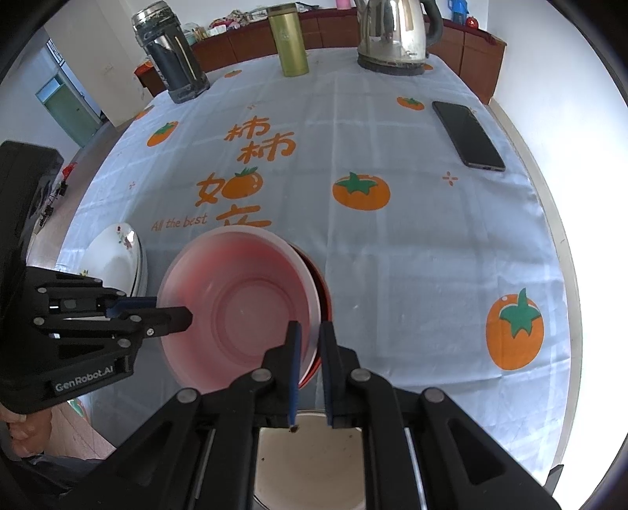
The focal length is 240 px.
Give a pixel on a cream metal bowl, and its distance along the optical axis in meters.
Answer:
(309,467), 0.160 meters

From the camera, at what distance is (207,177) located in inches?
12.25

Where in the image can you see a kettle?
(392, 35)

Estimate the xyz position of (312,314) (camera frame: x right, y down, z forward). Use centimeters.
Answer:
(0.3, 2.4, 12.7)

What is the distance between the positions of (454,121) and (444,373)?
35.9 cm

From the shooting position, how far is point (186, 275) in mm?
158

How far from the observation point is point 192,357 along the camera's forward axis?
0.152 meters

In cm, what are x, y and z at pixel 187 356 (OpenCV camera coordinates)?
(-8.6, 6.3, 15.0)

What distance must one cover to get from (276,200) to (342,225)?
83 millimetres

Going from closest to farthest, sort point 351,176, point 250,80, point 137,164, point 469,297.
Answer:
point 469,297, point 351,176, point 137,164, point 250,80

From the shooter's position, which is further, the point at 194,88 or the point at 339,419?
the point at 194,88

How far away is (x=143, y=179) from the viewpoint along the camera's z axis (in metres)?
0.356

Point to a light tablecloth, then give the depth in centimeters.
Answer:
(412,243), 22.2 centimeters

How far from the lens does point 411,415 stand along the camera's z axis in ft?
0.207

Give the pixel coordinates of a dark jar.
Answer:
(172, 59)

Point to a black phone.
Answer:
(466, 135)

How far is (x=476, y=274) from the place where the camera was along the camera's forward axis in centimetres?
19.7

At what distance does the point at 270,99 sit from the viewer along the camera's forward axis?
0.374m

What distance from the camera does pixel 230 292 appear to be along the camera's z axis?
181 millimetres

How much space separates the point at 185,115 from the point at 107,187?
9.95 inches

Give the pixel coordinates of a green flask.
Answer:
[292,40]

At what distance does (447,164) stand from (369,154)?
0.105 meters

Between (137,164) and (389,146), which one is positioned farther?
(137,164)
